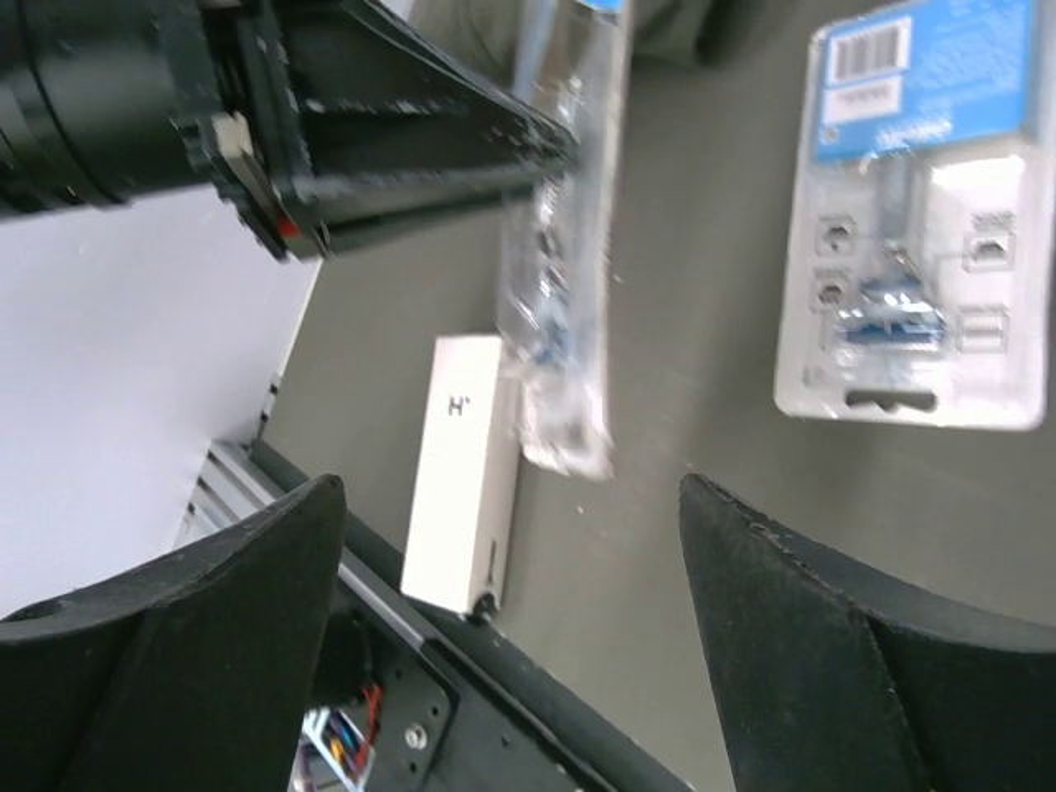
the white box at (471, 452) size along longest axis: 16 cm.
camera depth of the white label at (867, 99): 29 cm.
real distance the white box at (471, 452) to the white label at (867, 99): 27 cm.
gripper opening for the white box at (471, 452): 6 cm.
